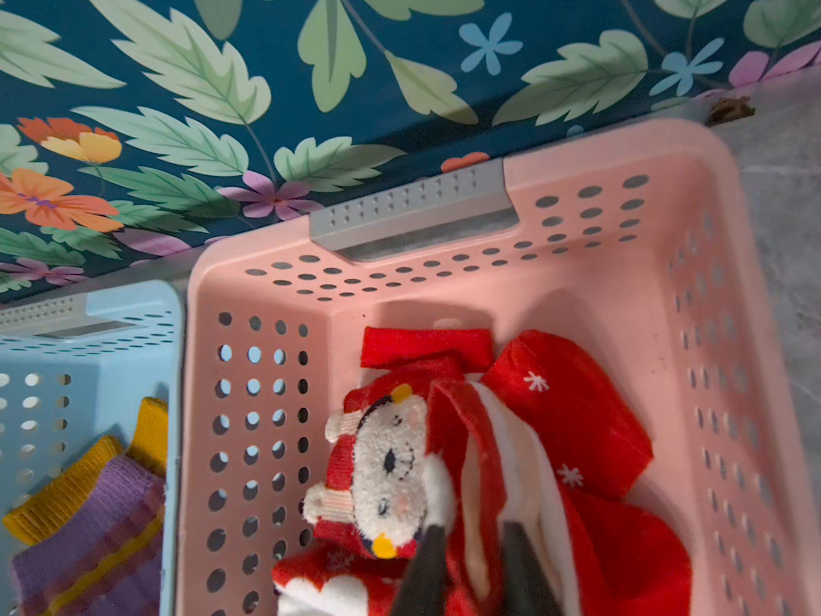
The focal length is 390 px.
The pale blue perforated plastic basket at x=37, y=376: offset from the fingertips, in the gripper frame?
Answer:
The hand-frame displacement from the fingertips to the pale blue perforated plastic basket at x=37, y=376 is 11.7 inches left, 2.4 inches down and 6.3 inches forward.
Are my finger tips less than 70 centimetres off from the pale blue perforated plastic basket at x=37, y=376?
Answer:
yes
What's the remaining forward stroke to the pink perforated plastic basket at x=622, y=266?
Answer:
That'd be 4.9 inches.
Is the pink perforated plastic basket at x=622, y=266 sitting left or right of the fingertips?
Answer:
It's right for the pink perforated plastic basket at x=622, y=266.
